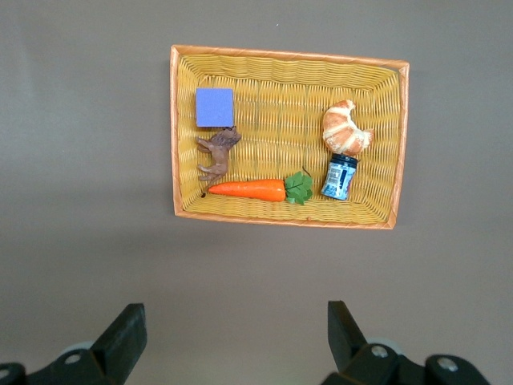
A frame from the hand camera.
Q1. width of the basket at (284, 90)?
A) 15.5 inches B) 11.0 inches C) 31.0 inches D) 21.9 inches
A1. A)

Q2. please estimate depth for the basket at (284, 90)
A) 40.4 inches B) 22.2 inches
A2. B)

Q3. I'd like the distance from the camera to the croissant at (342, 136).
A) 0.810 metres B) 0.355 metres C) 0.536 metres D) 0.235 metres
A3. C)

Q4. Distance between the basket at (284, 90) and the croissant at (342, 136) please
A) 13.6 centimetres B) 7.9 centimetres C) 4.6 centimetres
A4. A)

